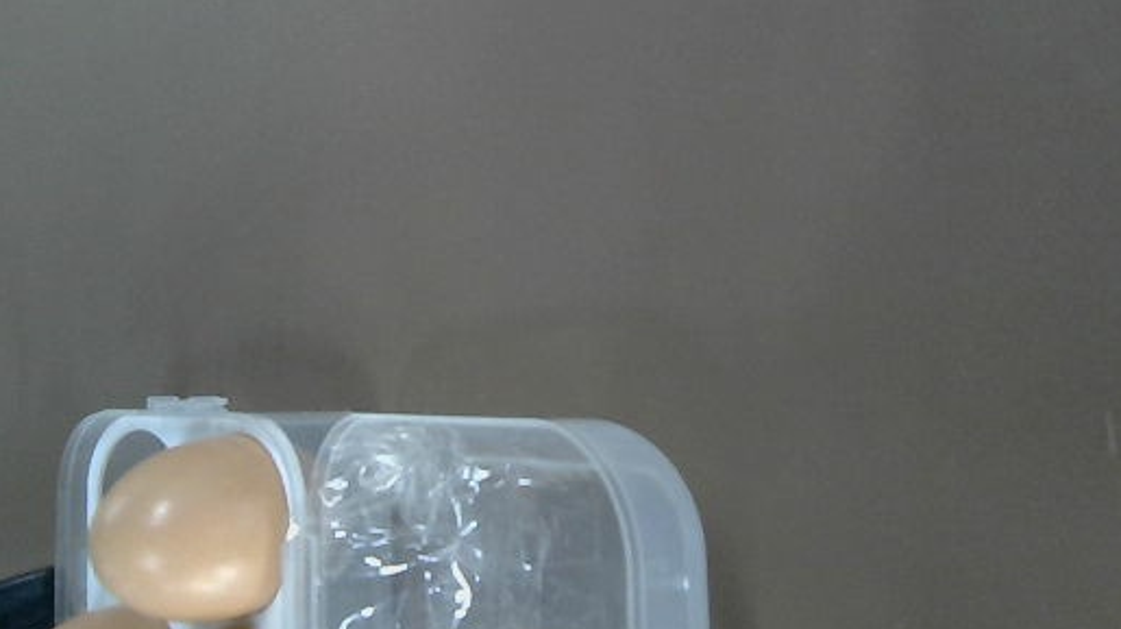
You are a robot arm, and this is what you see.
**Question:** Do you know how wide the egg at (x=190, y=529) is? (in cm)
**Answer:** 4.6 cm

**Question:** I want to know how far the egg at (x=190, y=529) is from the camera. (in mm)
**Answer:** 230 mm

